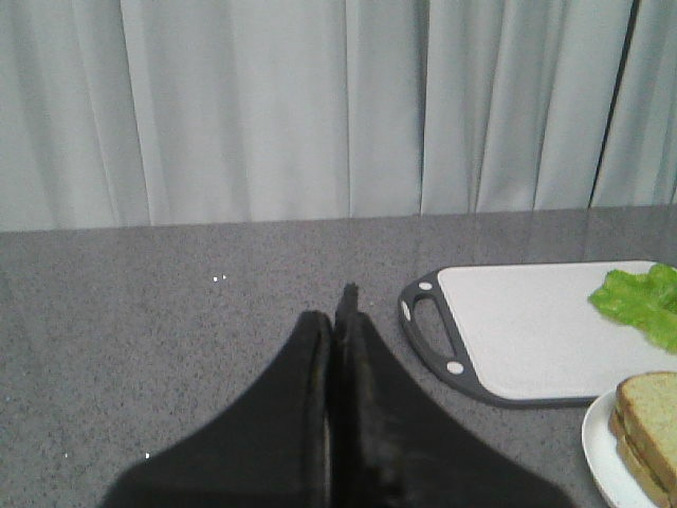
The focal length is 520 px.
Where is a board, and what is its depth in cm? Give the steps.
Position in the image: (529, 329)
Opposite edges: (409, 340), (639, 332)
Size in pixels = sqrt((639 - 409)**2 + (340 - 332)**2) = 230 px
Physical size ~ 24.1 cm
Depth = focal length * physical size / size in pixels = 520 * 24.1 / 230 = 54.5 cm
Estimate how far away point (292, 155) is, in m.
0.78
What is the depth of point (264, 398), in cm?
8.1
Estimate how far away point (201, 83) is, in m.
0.73
